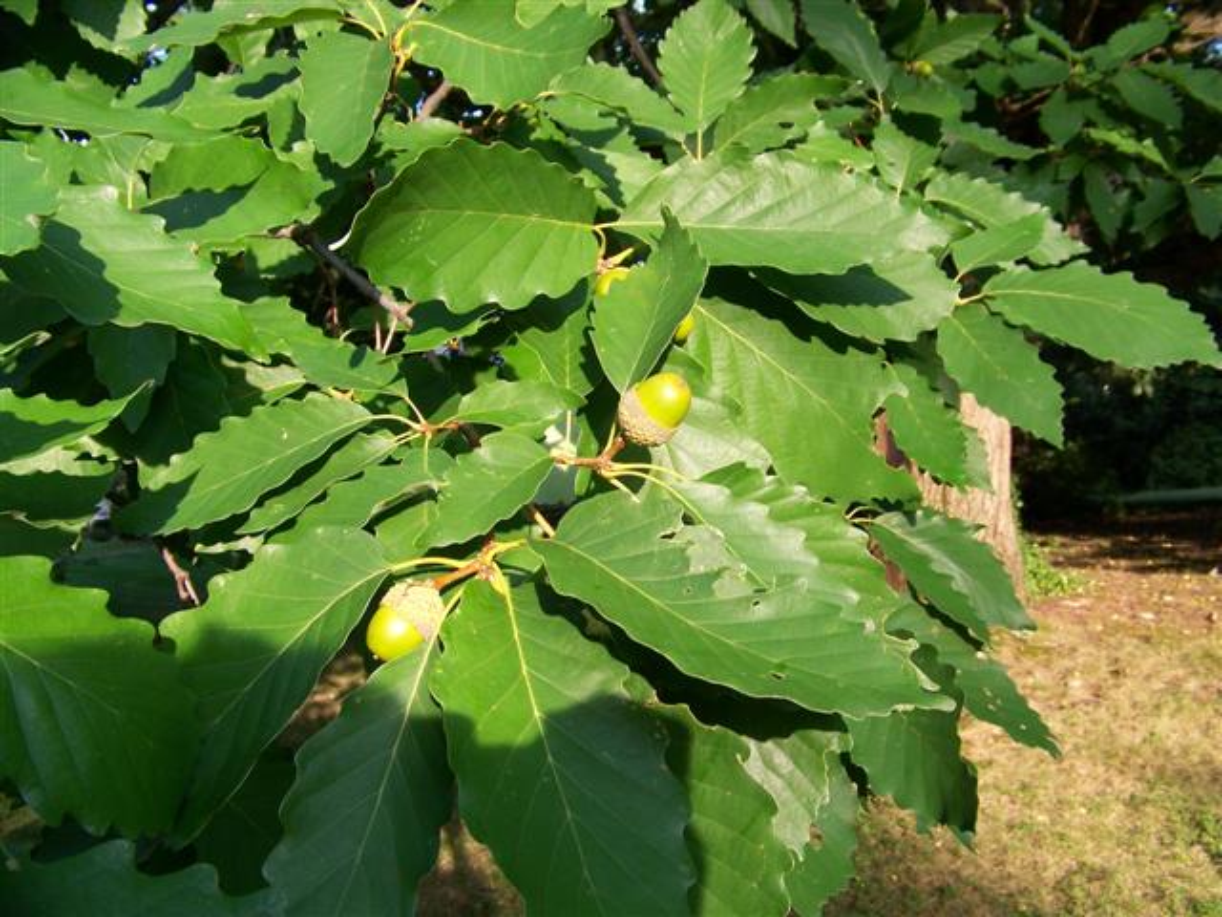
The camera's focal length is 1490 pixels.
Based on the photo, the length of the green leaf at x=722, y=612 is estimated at 0.120 m.
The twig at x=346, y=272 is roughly 0.006 m across.
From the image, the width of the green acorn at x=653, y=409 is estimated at 0.020 m.
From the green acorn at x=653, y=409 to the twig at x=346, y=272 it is 0.175 m.
